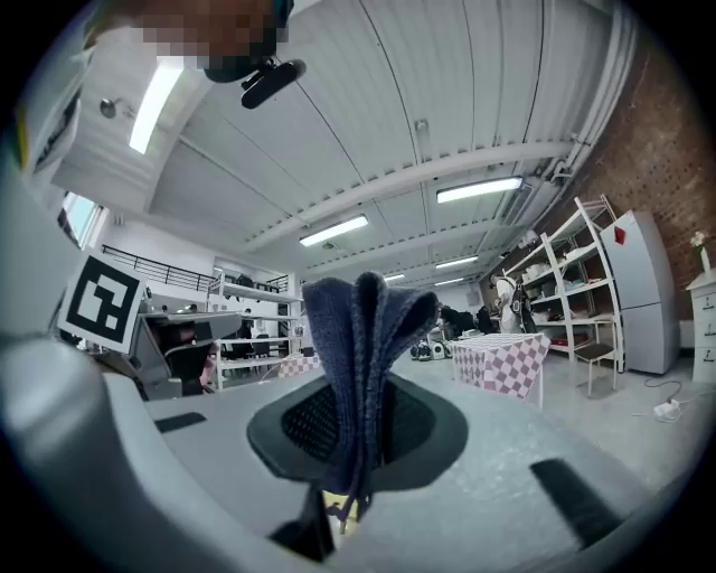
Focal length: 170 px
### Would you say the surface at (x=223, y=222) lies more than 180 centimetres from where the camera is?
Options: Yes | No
Yes

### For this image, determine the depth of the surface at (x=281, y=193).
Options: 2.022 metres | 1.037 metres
2.022 metres

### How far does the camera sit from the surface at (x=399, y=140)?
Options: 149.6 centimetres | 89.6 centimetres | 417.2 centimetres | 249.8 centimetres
149.6 centimetres

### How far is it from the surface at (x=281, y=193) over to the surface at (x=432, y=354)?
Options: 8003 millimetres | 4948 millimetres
4948 millimetres

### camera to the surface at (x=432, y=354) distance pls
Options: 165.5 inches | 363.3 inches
165.5 inches

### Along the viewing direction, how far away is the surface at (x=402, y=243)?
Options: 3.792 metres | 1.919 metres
3.792 metres

